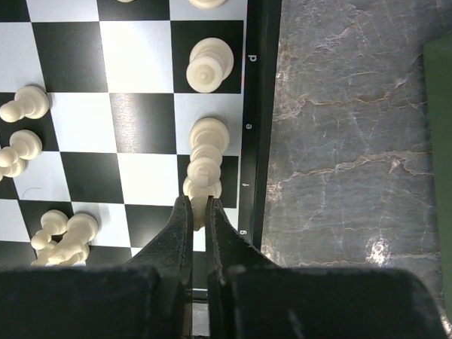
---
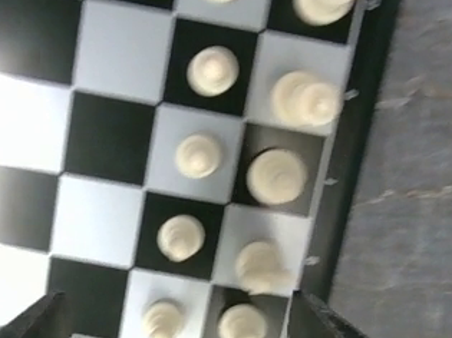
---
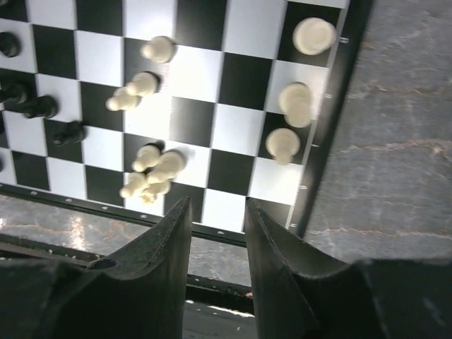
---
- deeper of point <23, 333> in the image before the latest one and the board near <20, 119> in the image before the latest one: the board near <20, 119> in the image before the latest one
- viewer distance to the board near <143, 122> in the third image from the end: 158 mm
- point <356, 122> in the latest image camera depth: 205 mm
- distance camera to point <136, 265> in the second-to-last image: 233 mm
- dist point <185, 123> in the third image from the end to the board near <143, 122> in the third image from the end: 21 mm
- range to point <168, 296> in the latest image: 83 mm
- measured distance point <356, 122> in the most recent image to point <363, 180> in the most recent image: 45 mm
